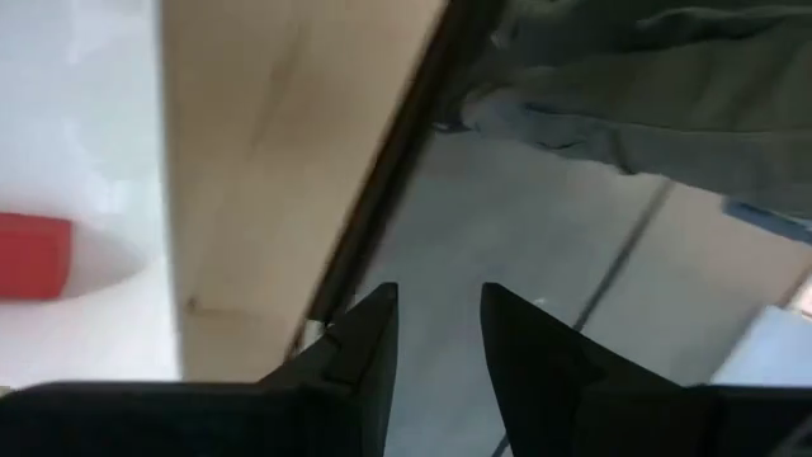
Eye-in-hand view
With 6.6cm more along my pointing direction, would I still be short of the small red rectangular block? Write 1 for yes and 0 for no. 0
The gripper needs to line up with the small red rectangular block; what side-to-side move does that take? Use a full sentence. The side-to-side move that centers the gripper on the small red rectangular block is 13.2cm left.
